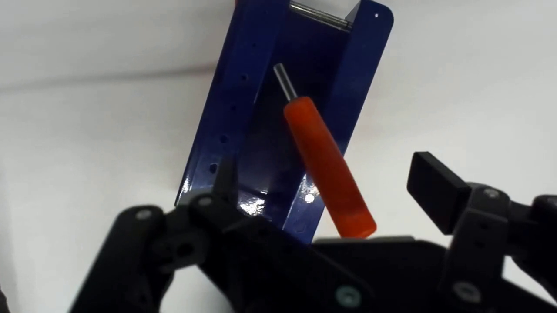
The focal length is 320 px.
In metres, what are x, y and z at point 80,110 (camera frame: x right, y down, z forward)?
(-0.162, -0.039, 0.259)

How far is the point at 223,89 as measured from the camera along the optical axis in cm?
19.8

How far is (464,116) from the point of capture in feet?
0.872

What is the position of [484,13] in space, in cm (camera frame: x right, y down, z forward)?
(16.0, -11.4, 25.1)

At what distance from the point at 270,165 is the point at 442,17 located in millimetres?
180

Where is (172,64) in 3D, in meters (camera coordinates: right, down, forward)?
(-0.086, -0.075, 0.254)

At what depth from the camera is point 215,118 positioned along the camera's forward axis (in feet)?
0.657

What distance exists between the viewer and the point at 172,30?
24.8 cm

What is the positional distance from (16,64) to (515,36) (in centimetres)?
39.5

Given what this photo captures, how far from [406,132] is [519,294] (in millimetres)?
206

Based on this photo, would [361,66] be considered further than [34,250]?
No

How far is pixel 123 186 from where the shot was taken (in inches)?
10.69

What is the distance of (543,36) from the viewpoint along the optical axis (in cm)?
25.6

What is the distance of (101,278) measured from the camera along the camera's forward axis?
0.078m

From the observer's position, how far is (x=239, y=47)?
0.194 meters

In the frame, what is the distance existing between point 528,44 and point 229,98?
0.799 feet

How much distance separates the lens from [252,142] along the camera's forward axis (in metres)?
0.223

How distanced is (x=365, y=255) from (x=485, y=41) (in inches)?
9.82

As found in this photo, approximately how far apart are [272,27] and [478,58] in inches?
6.95
